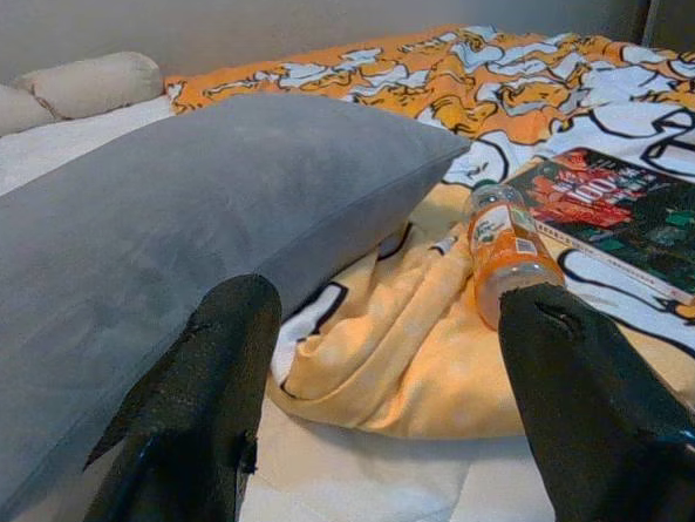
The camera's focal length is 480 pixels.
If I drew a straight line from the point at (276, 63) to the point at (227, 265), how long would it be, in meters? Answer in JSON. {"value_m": 1.013}
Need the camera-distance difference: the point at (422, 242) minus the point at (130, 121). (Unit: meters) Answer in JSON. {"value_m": -0.515}
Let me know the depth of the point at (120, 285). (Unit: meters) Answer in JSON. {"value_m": 0.254}
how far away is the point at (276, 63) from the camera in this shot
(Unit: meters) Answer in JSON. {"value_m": 1.174}
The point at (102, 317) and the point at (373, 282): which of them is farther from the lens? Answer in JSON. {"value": "point at (373, 282)"}
